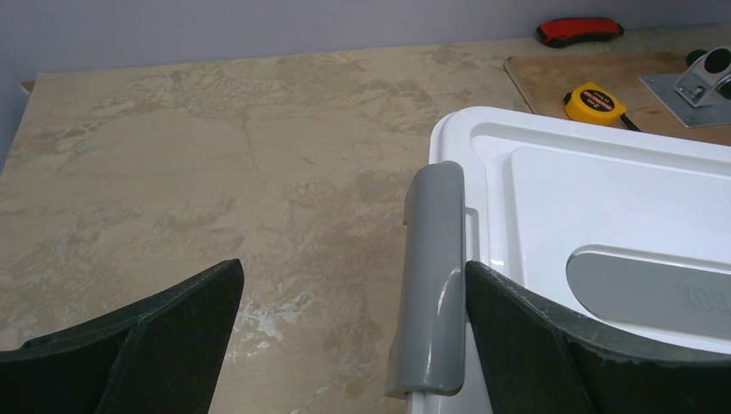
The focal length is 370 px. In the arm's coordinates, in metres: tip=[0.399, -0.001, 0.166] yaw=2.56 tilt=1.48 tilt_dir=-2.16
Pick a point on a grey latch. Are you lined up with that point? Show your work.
Grey latch: at (427, 347)
Where the gripper would land, going straight down: (349, 368)
Gap right in the picture ≈ 0.027 m
Gap up in the picture ≈ -0.030 m, after correcting for the viewing angle (in raw pixels, the point is above the landing spot)
Picture right, in the arm's axes = (cos(yaw), sin(yaw)) = (cos(2.56), sin(2.56)) = (-0.836, 0.549)
Picture up, in the arm's axes = (-sin(yaw), cos(yaw)) = (-0.549, -0.836)
Move = gap right × picture right + gap up × picture up = 0.027 × (-0.836, 0.549) + (-0.030) × (-0.549, -0.836) = (-0.006, 0.040) m
Goal = tip + move = (0.399, -0.001) + (-0.006, 0.040) = (0.393, 0.039) m
Length of the move = √((-0.006)² + 0.040²) = 0.040 m
Lined up (within 0.02 m)? 0.040 ≥ 0.02, so no
